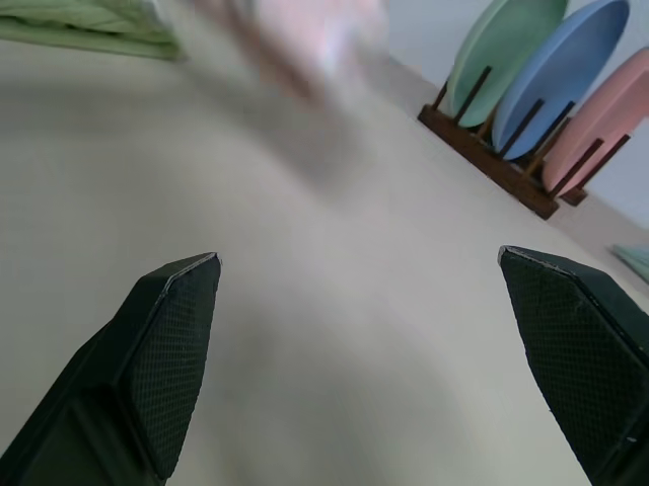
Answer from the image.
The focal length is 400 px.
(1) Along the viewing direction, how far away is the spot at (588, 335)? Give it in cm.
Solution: 6.8
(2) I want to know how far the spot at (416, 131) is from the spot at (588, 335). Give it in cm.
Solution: 46.9
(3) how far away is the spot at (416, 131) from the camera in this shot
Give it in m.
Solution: 0.504
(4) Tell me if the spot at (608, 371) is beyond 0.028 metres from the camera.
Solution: Yes
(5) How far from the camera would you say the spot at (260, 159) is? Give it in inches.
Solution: 12.3
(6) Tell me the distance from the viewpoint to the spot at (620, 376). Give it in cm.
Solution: 6.1
